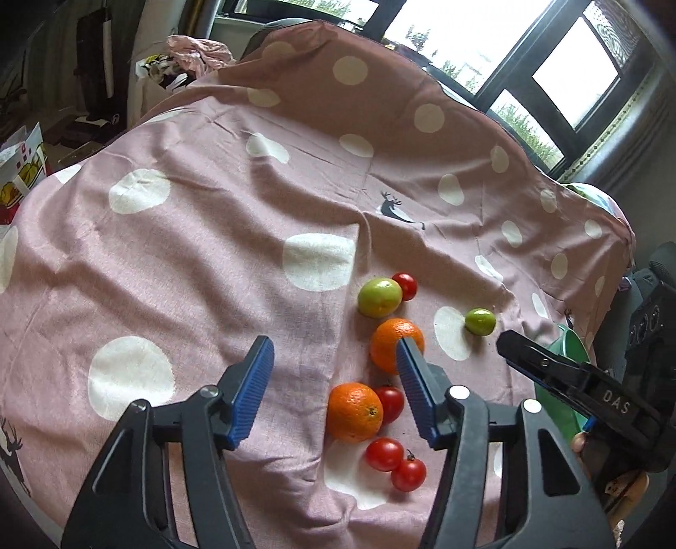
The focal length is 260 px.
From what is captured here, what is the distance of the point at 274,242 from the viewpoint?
215 millimetres

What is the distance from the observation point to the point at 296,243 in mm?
219

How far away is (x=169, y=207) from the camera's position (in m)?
0.198

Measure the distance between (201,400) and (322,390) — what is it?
0.096 m

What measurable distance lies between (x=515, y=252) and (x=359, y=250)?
44.1cm

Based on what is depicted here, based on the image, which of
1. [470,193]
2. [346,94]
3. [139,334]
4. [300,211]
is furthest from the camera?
[470,193]

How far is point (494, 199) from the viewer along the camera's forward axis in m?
0.487

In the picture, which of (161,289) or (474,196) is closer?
(161,289)

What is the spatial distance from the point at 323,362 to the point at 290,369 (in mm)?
22

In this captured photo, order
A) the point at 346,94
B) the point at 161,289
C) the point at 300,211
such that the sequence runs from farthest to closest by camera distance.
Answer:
the point at 346,94
the point at 300,211
the point at 161,289

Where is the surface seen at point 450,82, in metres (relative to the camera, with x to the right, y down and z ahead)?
(0.524, -0.912, 0.877)

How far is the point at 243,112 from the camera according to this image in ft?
1.098

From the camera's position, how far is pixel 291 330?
0.183 meters

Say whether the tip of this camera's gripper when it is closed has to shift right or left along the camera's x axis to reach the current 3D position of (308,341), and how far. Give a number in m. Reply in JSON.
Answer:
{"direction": "left", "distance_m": 0.021}

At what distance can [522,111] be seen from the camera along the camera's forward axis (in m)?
0.857

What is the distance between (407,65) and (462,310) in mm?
485

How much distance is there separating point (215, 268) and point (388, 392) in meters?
0.165

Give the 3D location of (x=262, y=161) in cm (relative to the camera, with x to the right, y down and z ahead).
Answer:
(-9.0, -13.6, 27.5)

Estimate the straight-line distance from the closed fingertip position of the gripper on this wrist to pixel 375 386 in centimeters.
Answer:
9.7

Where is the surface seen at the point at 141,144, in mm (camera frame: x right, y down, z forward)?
(-242, -162, 217)

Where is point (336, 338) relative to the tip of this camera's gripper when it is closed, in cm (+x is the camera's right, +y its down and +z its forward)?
(-0.2, 0.8, 4.6)

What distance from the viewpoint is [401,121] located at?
0.444m

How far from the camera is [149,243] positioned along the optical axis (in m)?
0.173

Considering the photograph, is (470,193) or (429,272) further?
(470,193)

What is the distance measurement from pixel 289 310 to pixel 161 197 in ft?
0.552

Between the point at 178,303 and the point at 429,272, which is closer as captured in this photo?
the point at 178,303

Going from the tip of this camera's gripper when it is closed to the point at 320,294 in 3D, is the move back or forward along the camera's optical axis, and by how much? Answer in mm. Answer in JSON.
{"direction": "forward", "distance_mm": 68}
